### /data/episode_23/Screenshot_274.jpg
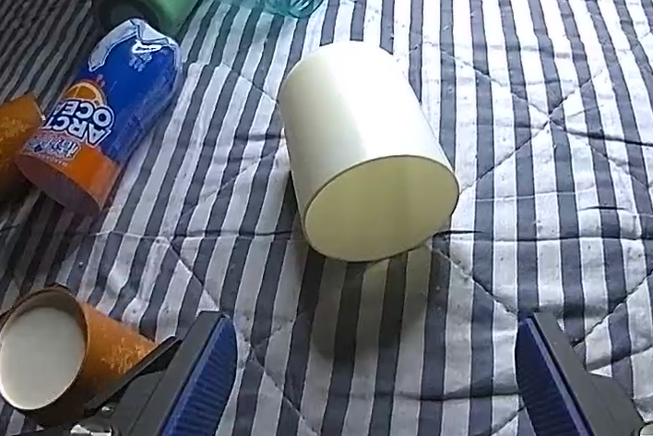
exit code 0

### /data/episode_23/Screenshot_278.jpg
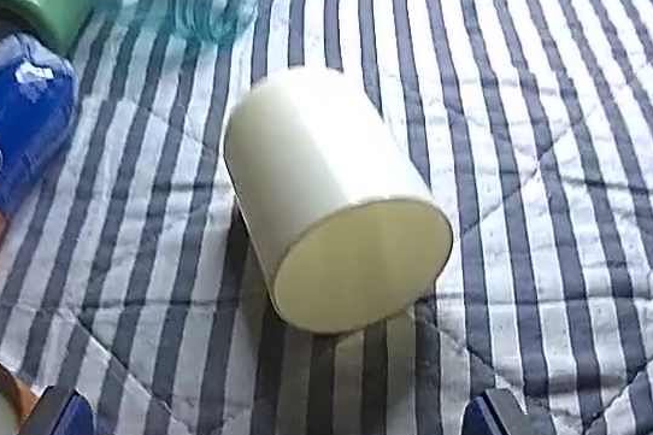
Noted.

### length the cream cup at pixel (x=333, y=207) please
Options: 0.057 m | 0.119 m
0.119 m

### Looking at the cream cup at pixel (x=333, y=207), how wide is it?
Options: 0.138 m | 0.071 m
0.071 m

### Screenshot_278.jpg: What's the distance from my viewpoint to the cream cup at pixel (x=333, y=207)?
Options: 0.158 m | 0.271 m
0.271 m

